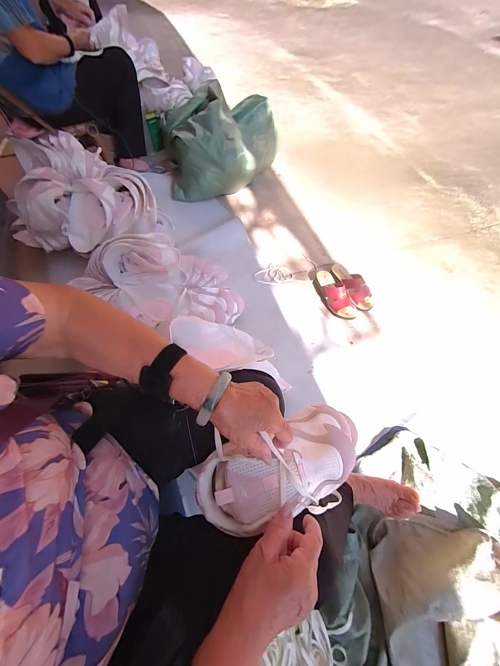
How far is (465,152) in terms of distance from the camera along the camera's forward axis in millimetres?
1557

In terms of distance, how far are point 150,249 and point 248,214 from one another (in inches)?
24.45

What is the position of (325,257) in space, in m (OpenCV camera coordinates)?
(0.322, -0.320, 1.087)

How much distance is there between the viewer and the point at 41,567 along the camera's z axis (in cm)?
18.1

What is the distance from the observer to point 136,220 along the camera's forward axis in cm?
86.2

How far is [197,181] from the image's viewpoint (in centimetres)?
108.8

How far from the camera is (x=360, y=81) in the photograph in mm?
2016

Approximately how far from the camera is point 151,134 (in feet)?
4.137

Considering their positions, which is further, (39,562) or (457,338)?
(457,338)

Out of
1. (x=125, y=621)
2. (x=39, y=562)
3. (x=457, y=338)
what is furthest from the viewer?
(x=457, y=338)

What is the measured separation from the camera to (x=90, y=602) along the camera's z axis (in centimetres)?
22.9

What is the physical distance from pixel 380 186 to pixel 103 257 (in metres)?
1.337

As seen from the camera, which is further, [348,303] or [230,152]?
[230,152]

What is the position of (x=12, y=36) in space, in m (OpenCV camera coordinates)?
(-0.732, -0.912, 0.786)

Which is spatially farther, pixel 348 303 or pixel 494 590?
pixel 348 303

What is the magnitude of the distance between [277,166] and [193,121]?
1.598ft

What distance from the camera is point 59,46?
877 millimetres

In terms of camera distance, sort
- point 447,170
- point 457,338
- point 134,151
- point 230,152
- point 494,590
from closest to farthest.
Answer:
point 494,590, point 457,338, point 230,152, point 134,151, point 447,170

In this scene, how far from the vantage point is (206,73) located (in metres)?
1.419

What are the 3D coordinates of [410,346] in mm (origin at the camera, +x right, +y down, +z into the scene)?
(560, 47, 893)

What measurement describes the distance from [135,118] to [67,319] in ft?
4.191

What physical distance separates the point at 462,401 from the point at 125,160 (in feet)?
5.460

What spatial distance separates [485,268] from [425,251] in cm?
25.8
